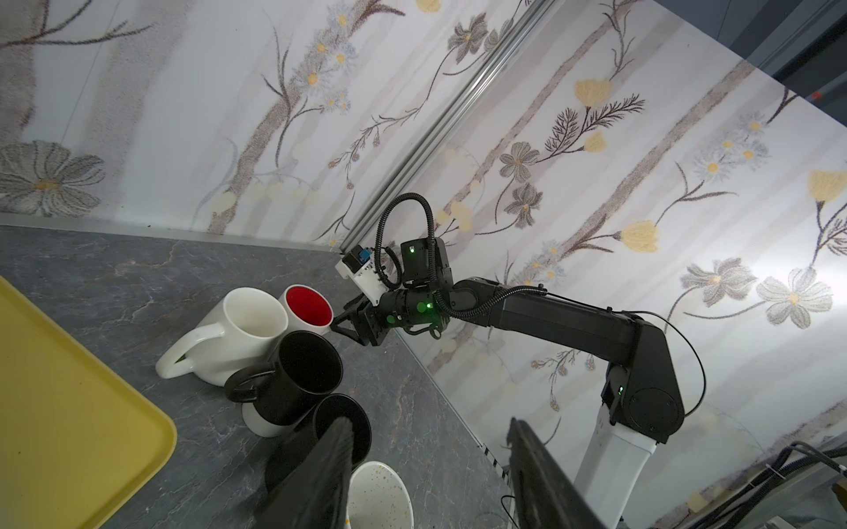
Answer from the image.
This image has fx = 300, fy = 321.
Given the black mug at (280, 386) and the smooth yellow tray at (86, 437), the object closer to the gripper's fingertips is the black mug.
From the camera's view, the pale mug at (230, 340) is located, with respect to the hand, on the left.
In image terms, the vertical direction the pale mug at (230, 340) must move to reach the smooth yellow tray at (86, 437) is down.
